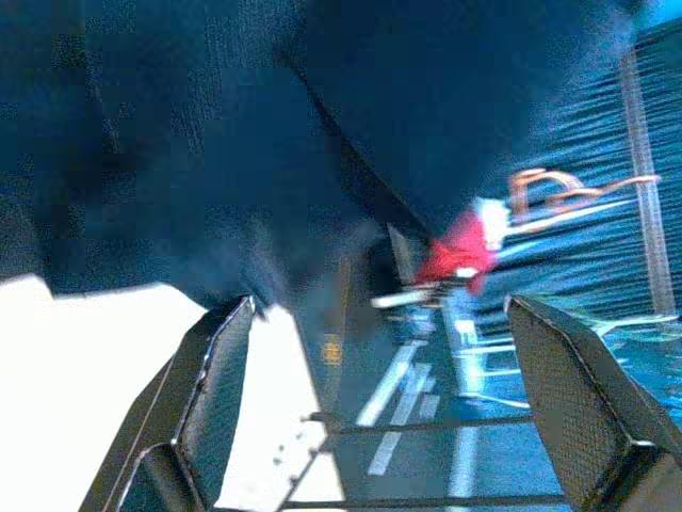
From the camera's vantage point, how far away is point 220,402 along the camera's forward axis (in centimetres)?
8.4

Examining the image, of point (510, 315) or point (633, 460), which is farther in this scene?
point (510, 315)

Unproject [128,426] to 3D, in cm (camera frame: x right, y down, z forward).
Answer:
(-3.4, 2.8, 6.9)

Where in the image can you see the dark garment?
(214,138)

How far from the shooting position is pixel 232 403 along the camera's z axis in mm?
92

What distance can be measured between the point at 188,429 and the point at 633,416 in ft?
0.235

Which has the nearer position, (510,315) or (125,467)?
(125,467)

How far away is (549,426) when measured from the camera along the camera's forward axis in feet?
0.294

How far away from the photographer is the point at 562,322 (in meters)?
0.090

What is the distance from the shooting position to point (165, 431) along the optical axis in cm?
6.8

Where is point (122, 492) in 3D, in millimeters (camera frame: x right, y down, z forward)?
(-31, 35, 62)

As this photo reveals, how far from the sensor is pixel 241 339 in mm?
100

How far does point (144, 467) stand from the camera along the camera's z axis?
2.56 inches

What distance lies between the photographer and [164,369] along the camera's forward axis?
0.079 m
